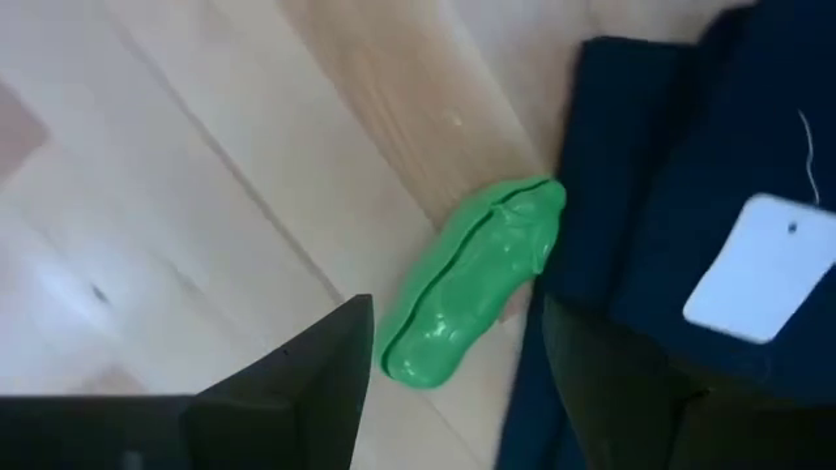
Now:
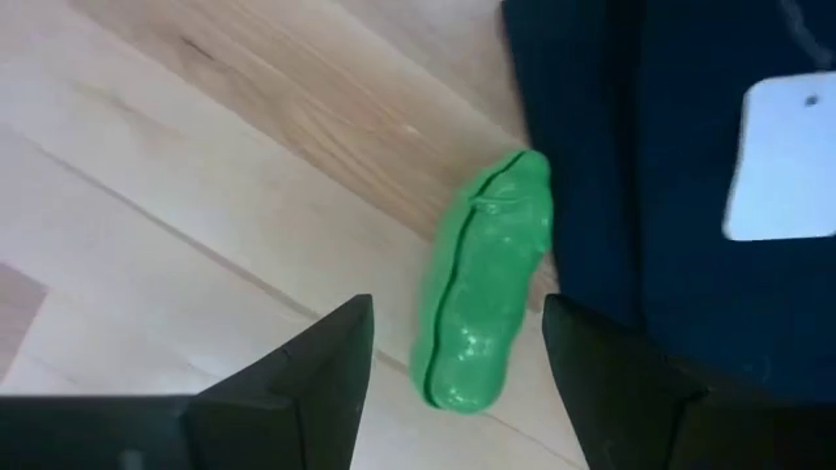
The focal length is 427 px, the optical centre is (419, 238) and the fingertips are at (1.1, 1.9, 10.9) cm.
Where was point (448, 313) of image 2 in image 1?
[435, 297]
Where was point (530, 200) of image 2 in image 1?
[541, 224]
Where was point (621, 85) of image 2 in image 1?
[652, 154]
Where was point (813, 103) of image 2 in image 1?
[793, 230]
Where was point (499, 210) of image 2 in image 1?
[512, 223]
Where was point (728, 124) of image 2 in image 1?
[723, 221]
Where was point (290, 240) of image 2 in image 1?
[310, 180]
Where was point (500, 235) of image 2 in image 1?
[503, 243]
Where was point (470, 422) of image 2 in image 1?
[410, 394]
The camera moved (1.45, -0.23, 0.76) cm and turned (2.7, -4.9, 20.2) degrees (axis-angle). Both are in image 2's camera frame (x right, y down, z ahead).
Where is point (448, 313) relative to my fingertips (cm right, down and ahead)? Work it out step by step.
In image 1: (435, 297)
Lens distortion: small
With the camera's turn undone = (435, 297) rotated by (-2.7, 4.9, -20.2) degrees = (495, 302)
Parallax in x = 495 - 448 = 47 px
Pixels from centre = 495 - 419 = 76 px
Depth = (focal length × move right - pixels from centre × move ahead) / parallax = (427 × 1.45 - 76 × 0.76) / 47 = (619.15 - 57.76) / 47 = 561.39 / 47 = 11.9 cm
Right of the camera = (x - centre x) × depth / focal length = (448 - 419) × 11.9 / 427 = 0.8 cm
Down from the camera = (y - centre y) × depth / focal length = (313 - 238) × 11.9 / 427 = 2.1 cm
Offset = (right, down, depth) - fingertips = (0.8, 2.1, 11.9) - (1.1, 1.9, 10.9) = (-0.3, 0.2, 1.0) cm
Between the fingers? maybe
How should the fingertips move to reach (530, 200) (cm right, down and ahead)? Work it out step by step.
In image 1: (541, 224)
Lens distortion: small
With the camera's turn undone = (541, 224) rotated by (-2.7, 4.9, -20.2) degrees = (571, 195)
Parallax in x = 571 - 530 = 41 px
Pixels from centre = 571 - 419 = 152 px
Depth = (focal length × move right - pixels from centre × move ahead) / parallax = (427 × 1.45 - 152 × 0.76) / 41 = (619.15 - 115.52) / 41 = 503.63 / 41 = 12.3 cm
Right of the camera = (x - centre x) × depth / focal length = (530 - 419) × 12.3 / 427 = 3.2 cm
Down from the camera = (y - centre y) × depth / focal length = (200 - 238) × 12.3 / 427 = -1.1 cm
Offset = (right, down, depth) - fingertips = (3.2, -1.1, 12.3) - (1.1, 1.9, 10.9) = (2.1, -3.0, 1.4) cm
Between the fingers? no
